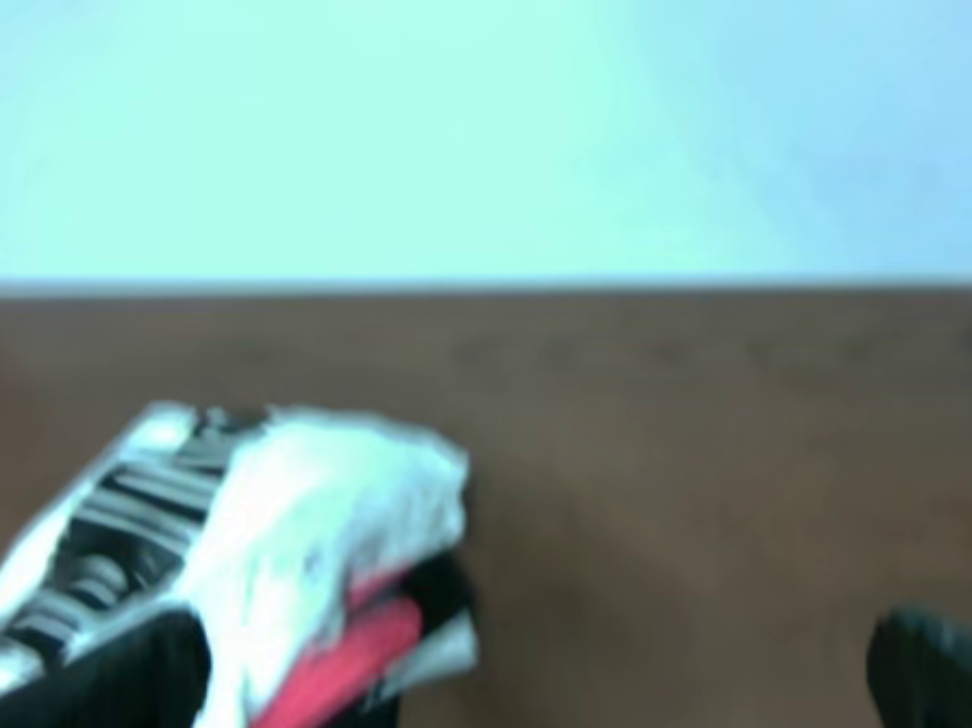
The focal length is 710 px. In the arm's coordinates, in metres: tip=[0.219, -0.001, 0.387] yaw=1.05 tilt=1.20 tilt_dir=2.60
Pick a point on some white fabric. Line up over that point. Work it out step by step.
White fabric: pixel (335, 503)
Where the gripper would land: below the image
Offset right in the image ~ -0.108 m
Offset up in the image ~ 0.196 m
Image right, in the arm's axes = (cos(yaw), sin(yaw)) = (cos(1.05), sin(1.05)) = (0.498, 0.867)
Image up, in the arm's axes = (-sin(yaw), cos(yaw)) = (-0.867, 0.498)
Move = offset right * image right + offset up * image up = -0.108 * (0.498, 0.867) + 0.196 * (-0.867, 0.498) = (-0.224, 0.004) m
Target = tip + move = (0.219, -0.001) + (-0.224, 0.004) = (-0.005, 0.003) m
Distance to move = sqrt((-0.224)**2 + 0.004**2) = 0.224 m
Lined up already (within 0.02 m)? 0.224 >= 0.02, so no
